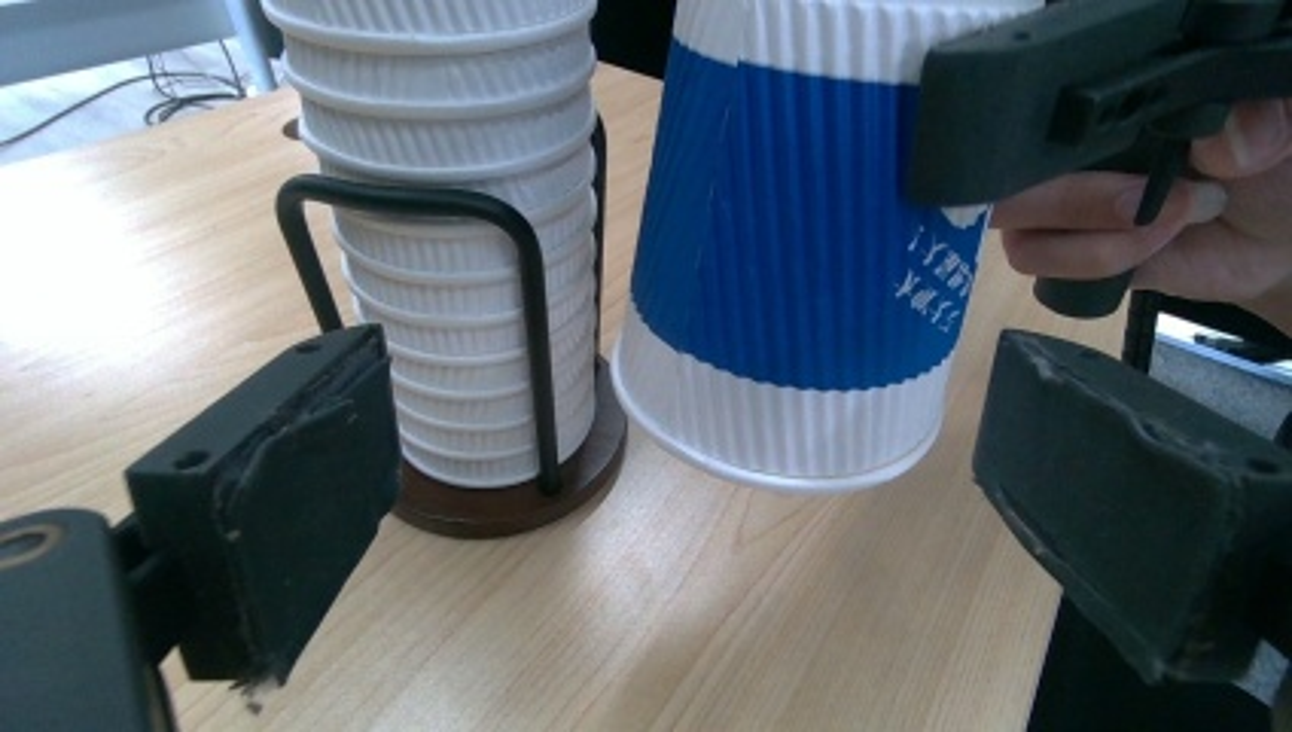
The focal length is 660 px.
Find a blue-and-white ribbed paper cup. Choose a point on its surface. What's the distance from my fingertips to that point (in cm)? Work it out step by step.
Where the fingertips would meet: at (705, 378), depth ~ 11.2 cm
Blue-and-white ribbed paper cup: at (805, 276), depth ~ 10.9 cm
Forward = object depth - fingertip depth = 10.9 - 11.2 = -0.3 cm
Right of the fingertips ~ 1.6 cm
Down from the fingertips ~ -1.7 cm
Total distance = sqrt(forward**2 + right**2 + down**2) = sqrt((-0.3)**2 + 1.6**2 + (-1.7)**2) = 2.4 cm
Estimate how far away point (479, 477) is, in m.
0.232
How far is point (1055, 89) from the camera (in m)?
0.090
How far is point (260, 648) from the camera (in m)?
0.067
